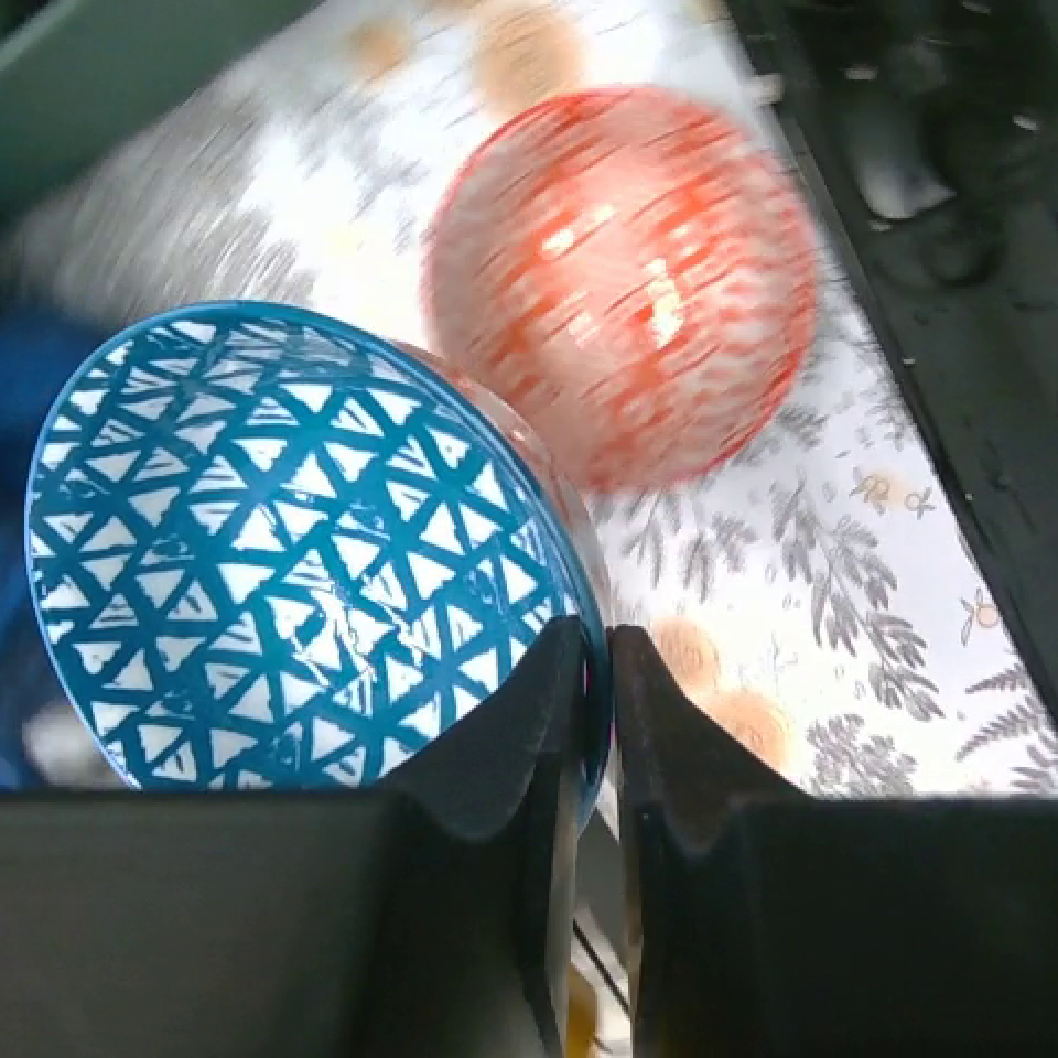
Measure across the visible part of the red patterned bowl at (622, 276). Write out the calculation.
Physical size ~ 11.7 cm
Opposite edges: (487, 139), (772, 418)
Apparent size = sqrt((772 - 487)**2 + (418 - 139)**2) = 399 px
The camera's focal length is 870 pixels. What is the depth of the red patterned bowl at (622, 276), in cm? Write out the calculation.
Depth = focal length * physical size / apparent size = 870 * 11.7 / 399 = 25.5 cm
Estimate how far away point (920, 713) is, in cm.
33.1
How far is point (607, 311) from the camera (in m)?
0.276
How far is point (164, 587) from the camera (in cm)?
17.6
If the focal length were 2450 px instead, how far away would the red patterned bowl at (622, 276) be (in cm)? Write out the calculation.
Depth = focal length * physical size / apparent size = 2450 * 11.7 / 399 = 71.8 cm
